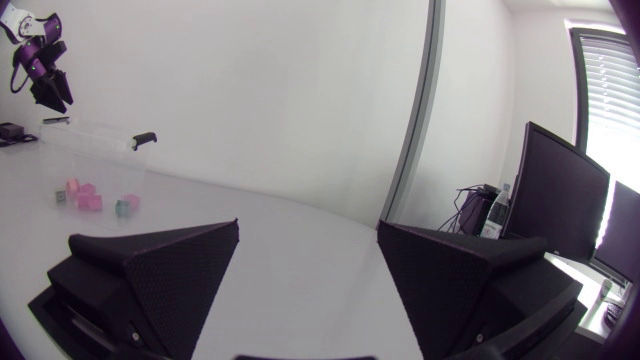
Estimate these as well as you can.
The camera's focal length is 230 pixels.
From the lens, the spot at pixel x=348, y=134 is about 0.87 m away.
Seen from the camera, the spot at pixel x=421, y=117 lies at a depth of 0.66 m.
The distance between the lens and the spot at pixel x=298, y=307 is 0.30 m.
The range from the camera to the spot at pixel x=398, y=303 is 0.35 m.
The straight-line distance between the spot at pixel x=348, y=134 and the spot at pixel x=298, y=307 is 0.68 m.
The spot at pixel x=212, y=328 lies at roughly 0.21 m from the camera.
